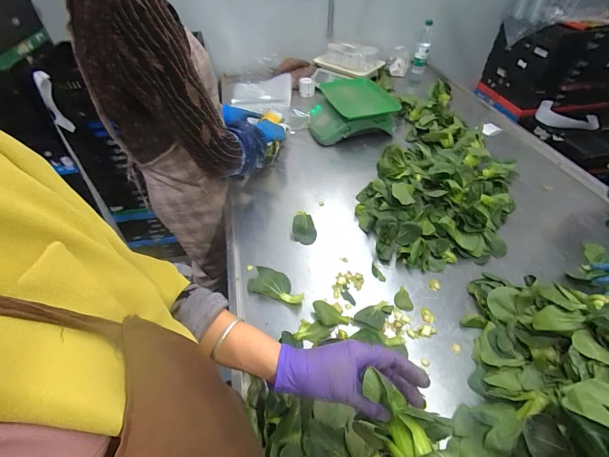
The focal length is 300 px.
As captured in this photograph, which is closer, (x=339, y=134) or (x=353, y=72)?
(x=339, y=134)

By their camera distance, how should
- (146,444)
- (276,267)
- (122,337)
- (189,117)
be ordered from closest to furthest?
(146,444) < (122,337) < (189,117) < (276,267)

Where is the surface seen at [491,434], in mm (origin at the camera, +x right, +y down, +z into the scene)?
(269, 295, 432)

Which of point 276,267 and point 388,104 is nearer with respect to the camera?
point 276,267

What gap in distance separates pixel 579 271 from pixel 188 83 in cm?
92.2

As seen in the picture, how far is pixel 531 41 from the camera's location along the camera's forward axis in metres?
1.42

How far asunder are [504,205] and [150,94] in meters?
0.85

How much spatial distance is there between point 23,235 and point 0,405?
0.311 feet

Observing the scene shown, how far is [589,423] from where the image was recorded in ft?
1.05

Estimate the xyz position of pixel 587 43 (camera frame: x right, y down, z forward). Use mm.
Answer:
(1272, -832, 1353)

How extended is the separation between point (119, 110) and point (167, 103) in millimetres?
132

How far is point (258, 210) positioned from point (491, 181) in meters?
0.66

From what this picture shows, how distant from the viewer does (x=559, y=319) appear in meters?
0.47

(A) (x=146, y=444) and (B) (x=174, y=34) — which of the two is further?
(B) (x=174, y=34)

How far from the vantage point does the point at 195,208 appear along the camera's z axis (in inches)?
30.90

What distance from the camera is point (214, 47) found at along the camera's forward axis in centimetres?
132.5

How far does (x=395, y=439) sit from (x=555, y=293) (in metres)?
0.38

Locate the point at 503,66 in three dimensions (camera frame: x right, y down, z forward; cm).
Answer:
(104.9, -85.3, 158.7)

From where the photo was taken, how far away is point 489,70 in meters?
1.67

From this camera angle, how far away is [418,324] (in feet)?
1.99

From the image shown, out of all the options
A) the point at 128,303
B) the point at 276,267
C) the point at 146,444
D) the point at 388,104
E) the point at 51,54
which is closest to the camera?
the point at 146,444

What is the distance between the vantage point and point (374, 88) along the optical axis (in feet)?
3.71

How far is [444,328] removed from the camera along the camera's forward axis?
60.5 centimetres
